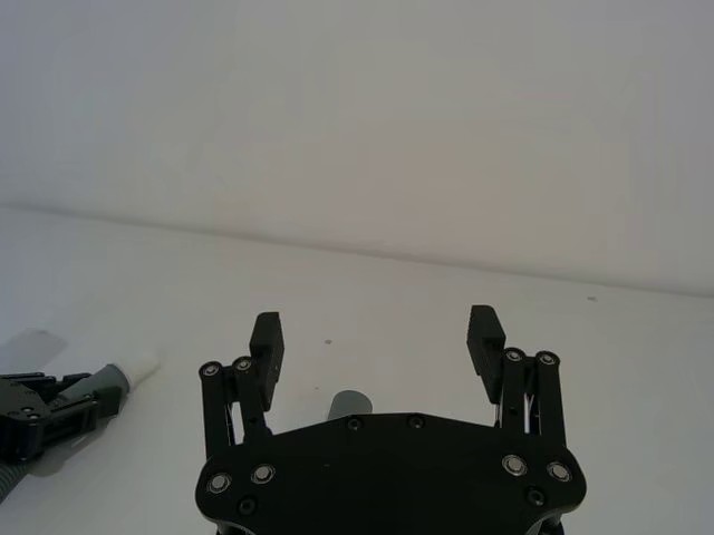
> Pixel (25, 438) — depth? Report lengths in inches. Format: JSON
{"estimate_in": 9.1}
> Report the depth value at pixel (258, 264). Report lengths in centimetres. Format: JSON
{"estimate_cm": 47.4}
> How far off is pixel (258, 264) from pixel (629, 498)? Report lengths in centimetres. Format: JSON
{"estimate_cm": 37.3}
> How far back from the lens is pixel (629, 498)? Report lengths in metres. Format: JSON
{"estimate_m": 0.228}
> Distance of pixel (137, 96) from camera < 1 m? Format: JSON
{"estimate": true}
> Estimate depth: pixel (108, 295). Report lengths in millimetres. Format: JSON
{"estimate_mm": 418}
